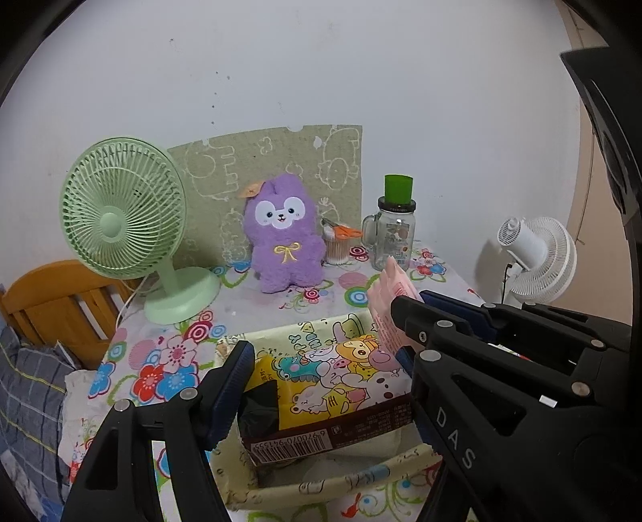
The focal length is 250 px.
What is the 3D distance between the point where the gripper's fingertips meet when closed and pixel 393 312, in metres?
0.04

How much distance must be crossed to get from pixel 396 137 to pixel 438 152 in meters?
0.13

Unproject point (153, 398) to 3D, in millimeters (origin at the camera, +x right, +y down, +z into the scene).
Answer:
(-236, 163, 253)

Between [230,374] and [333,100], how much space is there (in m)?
0.52

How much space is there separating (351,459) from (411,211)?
40.0 centimetres

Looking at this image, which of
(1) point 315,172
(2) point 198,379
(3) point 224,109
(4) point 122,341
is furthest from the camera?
(1) point 315,172

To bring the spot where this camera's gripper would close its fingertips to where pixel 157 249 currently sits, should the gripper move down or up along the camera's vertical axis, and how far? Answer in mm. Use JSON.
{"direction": "up", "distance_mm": 80}

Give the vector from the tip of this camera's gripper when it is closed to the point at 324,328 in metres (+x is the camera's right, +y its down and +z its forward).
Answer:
(0.001, 0.012, 0.110)

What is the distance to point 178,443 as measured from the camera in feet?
0.16

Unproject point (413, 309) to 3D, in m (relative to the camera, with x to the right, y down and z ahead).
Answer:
(0.044, 0.014, 0.116)

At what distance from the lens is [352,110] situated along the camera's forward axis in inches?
16.69

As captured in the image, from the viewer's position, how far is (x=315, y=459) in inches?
7.91

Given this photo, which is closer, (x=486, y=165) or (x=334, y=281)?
(x=334, y=281)

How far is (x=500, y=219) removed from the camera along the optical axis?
0.66 metres

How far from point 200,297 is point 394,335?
0.39m

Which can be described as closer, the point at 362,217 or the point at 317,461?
the point at 317,461

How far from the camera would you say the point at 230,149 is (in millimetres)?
420

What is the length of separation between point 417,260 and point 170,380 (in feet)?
1.73

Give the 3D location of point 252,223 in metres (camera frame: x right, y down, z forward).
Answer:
(-0.129, -0.106, 0.431)

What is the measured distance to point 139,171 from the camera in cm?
22.1

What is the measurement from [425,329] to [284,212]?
0.38m

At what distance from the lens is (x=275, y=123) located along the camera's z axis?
413 millimetres

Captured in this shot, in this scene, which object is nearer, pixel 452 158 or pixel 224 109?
pixel 224 109

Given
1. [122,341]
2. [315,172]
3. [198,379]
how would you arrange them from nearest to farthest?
1. [198,379]
2. [122,341]
3. [315,172]

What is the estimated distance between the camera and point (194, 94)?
1.089 feet

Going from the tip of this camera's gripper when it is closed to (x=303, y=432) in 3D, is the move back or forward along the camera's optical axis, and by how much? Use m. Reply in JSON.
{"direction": "back", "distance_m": 0.054}

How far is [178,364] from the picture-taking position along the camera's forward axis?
30.7 cm
